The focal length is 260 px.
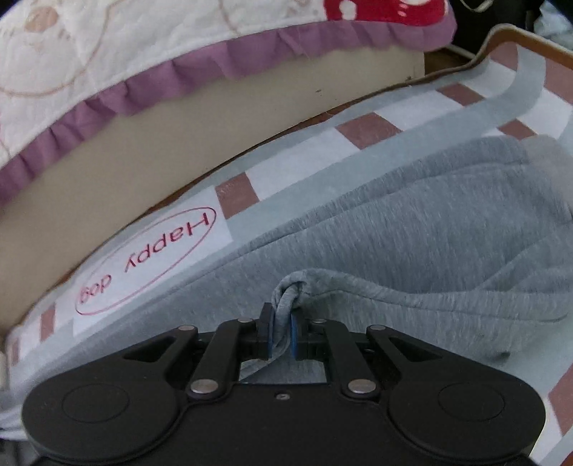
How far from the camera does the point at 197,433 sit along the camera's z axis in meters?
0.041

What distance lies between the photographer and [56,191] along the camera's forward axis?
26.2cm

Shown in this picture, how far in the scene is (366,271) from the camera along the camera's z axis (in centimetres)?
18.0

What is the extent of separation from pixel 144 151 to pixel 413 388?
1.144 ft

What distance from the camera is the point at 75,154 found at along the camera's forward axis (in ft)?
0.800

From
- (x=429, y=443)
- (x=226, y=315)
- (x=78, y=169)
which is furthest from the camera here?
(x=78, y=169)

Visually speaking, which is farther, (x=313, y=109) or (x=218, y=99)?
(x=313, y=109)

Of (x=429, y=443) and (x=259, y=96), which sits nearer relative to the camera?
(x=429, y=443)

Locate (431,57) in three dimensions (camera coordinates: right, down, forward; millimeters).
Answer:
(312, -388, 384)

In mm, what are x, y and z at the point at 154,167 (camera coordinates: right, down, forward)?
(-166, -103, 315)

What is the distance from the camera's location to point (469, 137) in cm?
25.6

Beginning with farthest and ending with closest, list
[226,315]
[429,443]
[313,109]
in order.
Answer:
[313,109] → [226,315] → [429,443]

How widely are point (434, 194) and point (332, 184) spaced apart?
0.399ft

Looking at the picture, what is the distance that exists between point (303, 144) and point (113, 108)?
0.239 m

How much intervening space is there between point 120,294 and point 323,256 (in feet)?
0.875

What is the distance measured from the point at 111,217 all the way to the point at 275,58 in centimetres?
31.0

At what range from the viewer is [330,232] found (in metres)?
0.192

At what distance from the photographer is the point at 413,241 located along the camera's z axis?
173 mm

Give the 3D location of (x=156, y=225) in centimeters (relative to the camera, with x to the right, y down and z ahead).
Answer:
(-16.9, -2.7, 33.7)

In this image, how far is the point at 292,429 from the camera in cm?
4.4

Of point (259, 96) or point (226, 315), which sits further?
point (259, 96)

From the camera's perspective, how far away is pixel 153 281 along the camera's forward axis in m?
0.288

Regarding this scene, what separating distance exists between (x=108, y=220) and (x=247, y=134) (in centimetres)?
24.1
